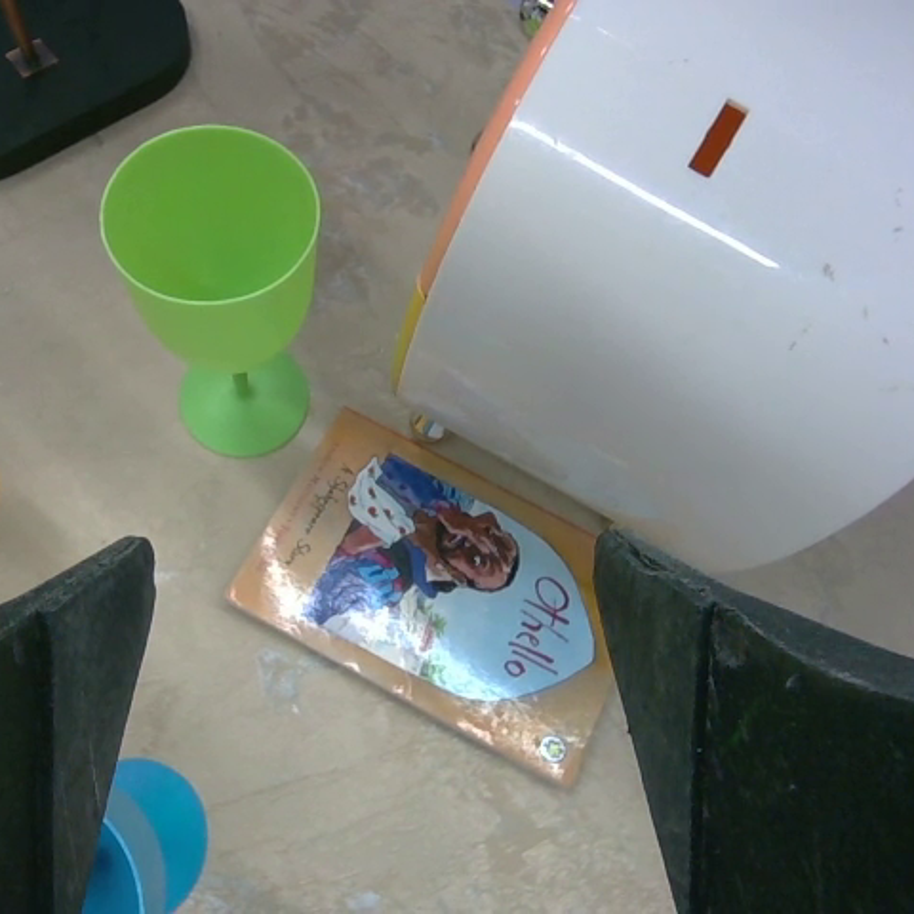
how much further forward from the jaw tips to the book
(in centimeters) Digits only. 12.8
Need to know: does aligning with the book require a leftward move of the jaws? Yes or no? no
